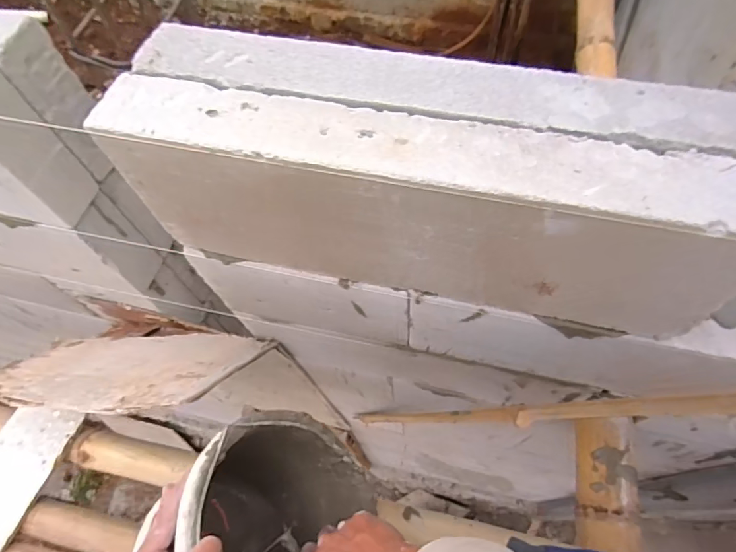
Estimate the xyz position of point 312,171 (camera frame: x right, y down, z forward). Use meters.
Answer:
(-0.046, -0.088, 0.388)

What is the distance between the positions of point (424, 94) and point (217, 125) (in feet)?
0.605

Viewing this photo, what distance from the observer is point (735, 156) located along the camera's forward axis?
350 mm

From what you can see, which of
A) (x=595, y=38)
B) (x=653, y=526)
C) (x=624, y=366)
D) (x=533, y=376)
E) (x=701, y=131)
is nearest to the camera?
(x=701, y=131)

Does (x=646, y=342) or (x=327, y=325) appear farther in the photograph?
(x=327, y=325)

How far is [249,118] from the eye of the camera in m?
0.408

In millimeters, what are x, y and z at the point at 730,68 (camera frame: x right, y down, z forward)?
(1496, -856, 1795)

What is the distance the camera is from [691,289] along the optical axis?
40.7 centimetres

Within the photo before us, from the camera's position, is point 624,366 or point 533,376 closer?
point 624,366

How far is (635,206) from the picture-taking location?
33.7 centimetres

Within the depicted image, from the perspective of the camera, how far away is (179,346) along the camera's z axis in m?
0.809

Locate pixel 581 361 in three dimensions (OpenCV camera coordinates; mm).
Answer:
(286, 114, 594)

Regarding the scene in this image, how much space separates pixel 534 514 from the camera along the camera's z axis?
219.3cm

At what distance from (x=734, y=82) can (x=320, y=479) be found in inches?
85.80

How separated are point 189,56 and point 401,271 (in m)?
0.301

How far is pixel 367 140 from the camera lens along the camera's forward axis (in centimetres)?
38.6

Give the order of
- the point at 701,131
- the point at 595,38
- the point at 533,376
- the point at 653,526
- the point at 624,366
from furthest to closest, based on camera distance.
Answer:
the point at 653,526, the point at 595,38, the point at 533,376, the point at 624,366, the point at 701,131

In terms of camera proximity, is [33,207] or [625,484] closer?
[33,207]

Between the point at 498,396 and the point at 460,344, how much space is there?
0.251m

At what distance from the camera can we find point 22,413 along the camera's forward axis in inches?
31.34

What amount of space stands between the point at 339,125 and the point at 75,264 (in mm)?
578

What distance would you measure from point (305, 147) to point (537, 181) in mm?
192

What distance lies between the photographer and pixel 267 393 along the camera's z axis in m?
1.411
